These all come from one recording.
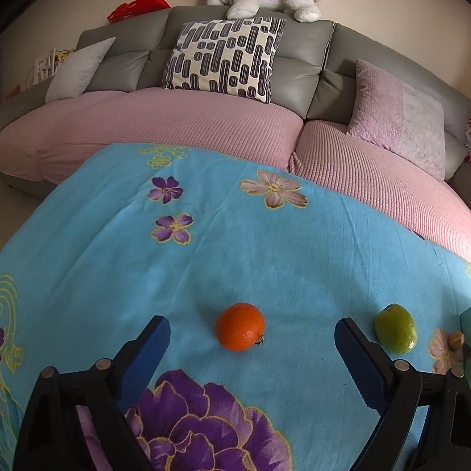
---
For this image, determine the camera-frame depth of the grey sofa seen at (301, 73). Looks like 62.4 cm.
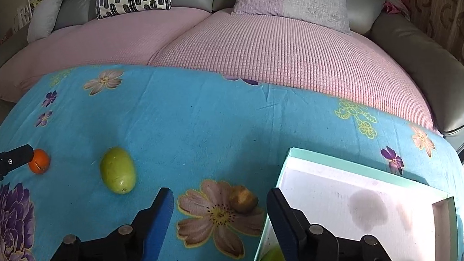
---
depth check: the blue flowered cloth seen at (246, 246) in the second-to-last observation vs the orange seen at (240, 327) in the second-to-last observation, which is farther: I'd go with the blue flowered cloth.
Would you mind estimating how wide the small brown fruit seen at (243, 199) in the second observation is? About 2.6 cm.
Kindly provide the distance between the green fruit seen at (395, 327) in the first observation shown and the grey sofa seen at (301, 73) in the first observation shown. Roughly 89.8 cm in a straight line.
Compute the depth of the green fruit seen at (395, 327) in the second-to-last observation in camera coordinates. 16.0 cm or so.
